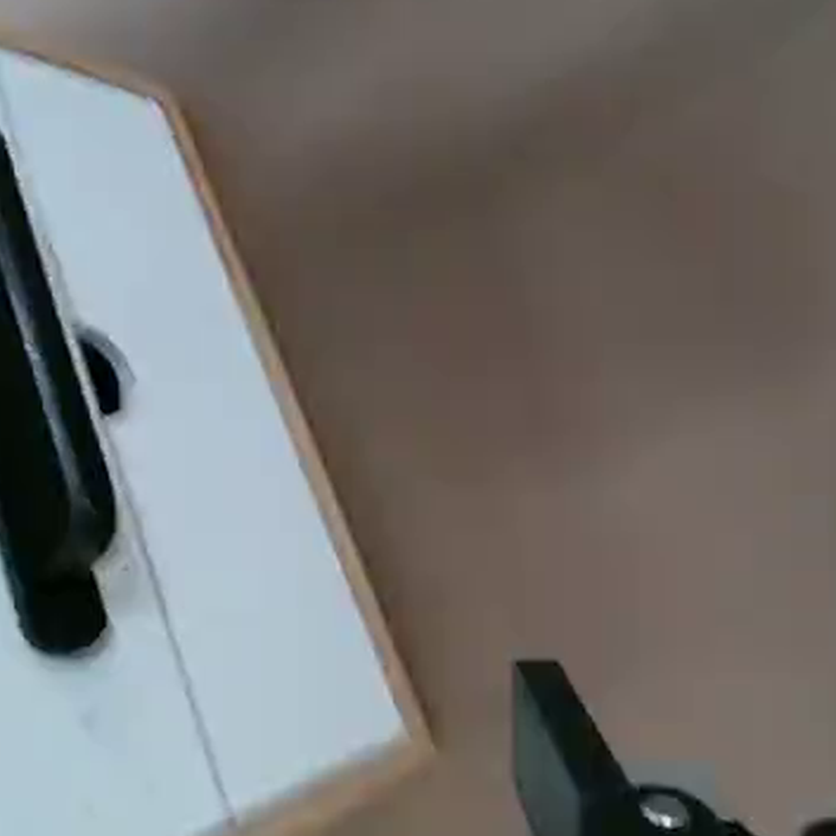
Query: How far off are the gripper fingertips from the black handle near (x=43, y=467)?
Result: 139 mm
